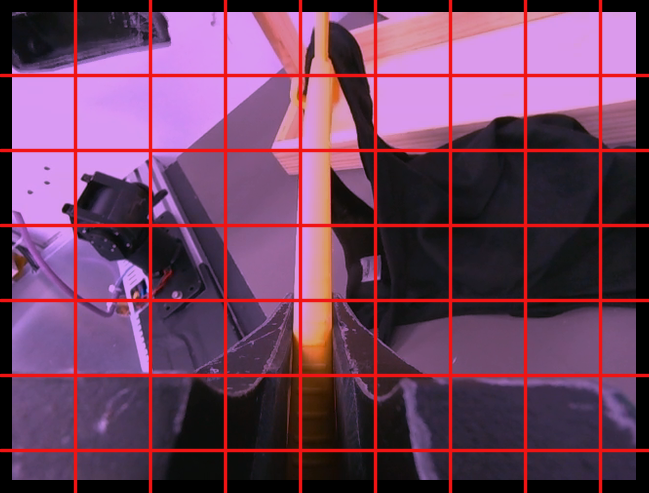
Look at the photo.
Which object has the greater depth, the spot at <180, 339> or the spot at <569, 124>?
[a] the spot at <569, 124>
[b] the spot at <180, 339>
b
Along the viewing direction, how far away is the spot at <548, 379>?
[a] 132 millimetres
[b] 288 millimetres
b
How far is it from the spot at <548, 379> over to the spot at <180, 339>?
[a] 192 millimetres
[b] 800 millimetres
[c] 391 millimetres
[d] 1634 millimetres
c
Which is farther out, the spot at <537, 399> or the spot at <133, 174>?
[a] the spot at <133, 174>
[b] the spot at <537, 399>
a
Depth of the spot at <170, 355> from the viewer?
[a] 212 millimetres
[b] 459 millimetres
b
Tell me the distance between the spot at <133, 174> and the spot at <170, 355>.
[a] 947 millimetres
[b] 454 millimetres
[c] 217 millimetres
b
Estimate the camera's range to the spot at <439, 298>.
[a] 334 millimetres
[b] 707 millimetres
a
